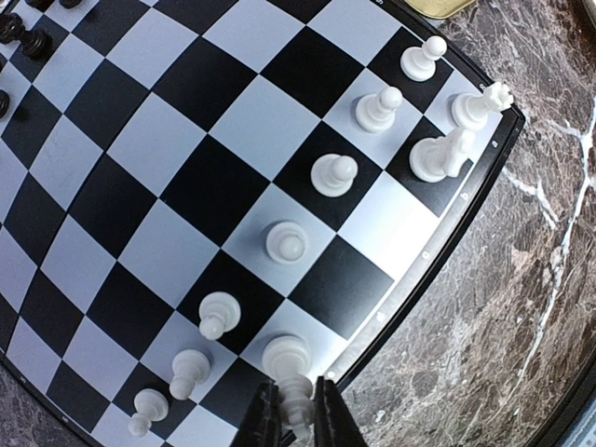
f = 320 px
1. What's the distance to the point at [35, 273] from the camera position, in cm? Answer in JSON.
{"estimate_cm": 11.5}
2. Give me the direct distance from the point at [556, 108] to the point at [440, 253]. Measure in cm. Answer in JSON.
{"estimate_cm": 13.7}
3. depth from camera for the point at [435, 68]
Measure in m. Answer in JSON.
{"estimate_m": 0.117}
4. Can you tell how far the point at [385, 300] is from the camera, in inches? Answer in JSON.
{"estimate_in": 4.8}
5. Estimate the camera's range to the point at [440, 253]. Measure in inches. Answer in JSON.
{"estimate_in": 4.9}
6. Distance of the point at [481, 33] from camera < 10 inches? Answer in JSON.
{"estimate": true}
